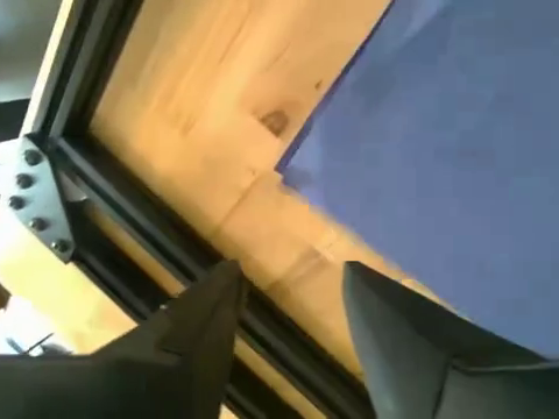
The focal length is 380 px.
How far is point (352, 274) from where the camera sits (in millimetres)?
97

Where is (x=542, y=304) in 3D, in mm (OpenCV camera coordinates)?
(113, 41, 169)

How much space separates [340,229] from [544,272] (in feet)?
0.283

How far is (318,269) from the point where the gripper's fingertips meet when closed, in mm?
94

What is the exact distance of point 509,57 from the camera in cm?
14.0

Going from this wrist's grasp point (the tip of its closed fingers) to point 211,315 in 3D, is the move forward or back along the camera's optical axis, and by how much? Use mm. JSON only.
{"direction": "back", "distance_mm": 40}

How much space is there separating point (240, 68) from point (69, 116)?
9.8cm

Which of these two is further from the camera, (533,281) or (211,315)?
(533,281)

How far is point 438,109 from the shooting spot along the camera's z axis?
0.504 ft

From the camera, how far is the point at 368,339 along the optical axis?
0.283 ft

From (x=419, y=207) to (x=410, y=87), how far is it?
0.052 metres

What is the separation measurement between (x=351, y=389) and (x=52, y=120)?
221mm

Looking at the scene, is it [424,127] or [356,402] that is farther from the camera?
[356,402]

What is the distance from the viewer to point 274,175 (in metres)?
0.189

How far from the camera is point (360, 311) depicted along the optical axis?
9.0 centimetres

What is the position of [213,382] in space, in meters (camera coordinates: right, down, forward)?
(-0.012, 0.031, 0.068)

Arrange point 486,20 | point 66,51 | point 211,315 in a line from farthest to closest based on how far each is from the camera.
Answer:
1. point 66,51
2. point 486,20
3. point 211,315

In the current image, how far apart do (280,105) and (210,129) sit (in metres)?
0.040

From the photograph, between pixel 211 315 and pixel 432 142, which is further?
pixel 432 142

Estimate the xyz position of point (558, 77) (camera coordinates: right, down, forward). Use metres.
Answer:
(0.097, -0.046, 0.137)

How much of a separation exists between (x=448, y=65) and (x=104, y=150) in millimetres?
182

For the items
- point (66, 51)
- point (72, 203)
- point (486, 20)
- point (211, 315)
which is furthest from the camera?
point (72, 203)

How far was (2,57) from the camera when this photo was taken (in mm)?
1168

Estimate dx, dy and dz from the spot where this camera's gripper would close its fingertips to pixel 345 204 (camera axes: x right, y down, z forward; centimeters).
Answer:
(2.8, -2.2, 7.2)

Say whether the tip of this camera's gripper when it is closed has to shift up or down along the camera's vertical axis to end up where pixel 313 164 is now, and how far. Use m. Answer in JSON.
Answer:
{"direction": "up", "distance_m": 0.041}

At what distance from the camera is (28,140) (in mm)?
201

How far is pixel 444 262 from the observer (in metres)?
0.176
